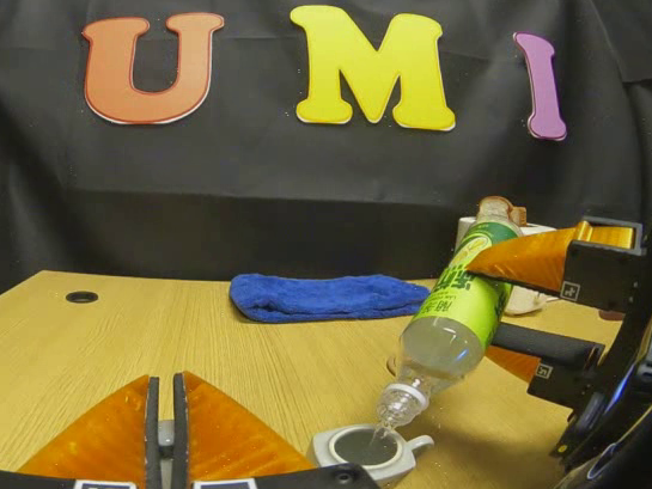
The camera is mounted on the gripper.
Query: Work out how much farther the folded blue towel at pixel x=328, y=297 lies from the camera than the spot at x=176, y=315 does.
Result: about 0.091 m
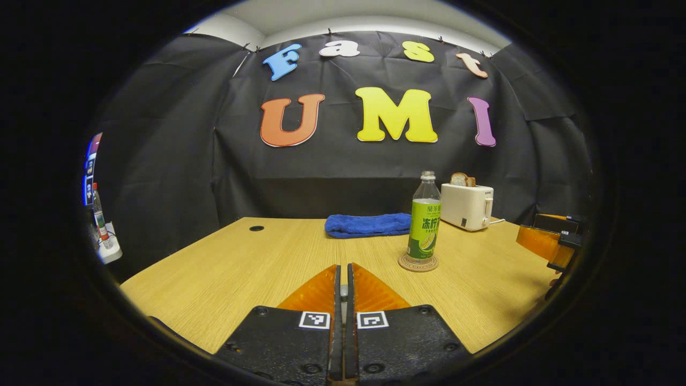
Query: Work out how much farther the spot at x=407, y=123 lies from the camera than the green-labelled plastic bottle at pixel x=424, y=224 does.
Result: about 0.321 m
